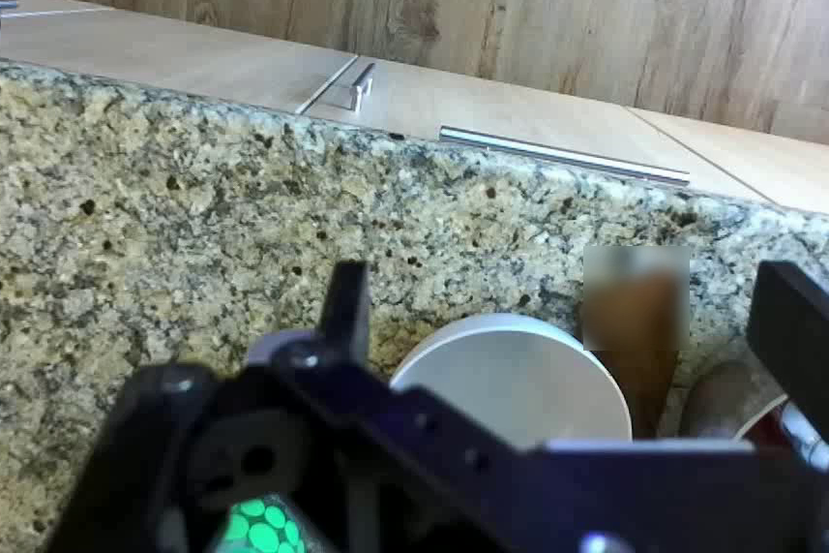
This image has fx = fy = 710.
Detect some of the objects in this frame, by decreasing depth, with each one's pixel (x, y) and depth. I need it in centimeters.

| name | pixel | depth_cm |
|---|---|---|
| wooden cabinet | [407, 100] | 85.9 |
| white bowl | [526, 380] | 52.1 |

